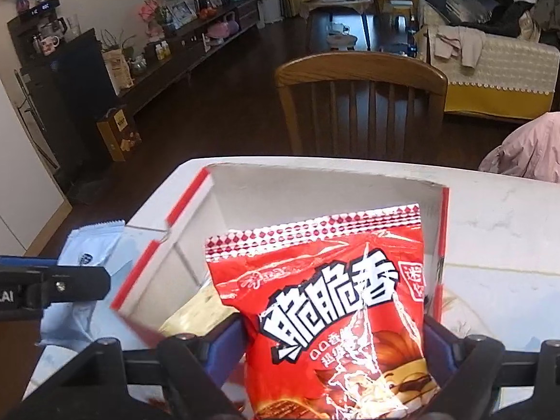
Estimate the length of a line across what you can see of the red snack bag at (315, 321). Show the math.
Actual size ≈ 6.7 cm
Edges: (247, 331), (422, 308)
Size in the image = √((422 − 247)² + (331 − 308)²) = 177 px
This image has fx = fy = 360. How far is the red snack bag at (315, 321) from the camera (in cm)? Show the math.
Distance = focal length × actual size ÷ size in the image = 360 × 6.7 ÷ 177 = 13.6 cm
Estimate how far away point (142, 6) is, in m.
2.307
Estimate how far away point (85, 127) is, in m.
1.802
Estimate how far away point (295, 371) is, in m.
0.123
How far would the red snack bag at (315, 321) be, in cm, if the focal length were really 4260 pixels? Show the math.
Distance = focal length × actual size ÷ size in the image = 4260 × 6.7 ÷ 177 = 161.3 cm
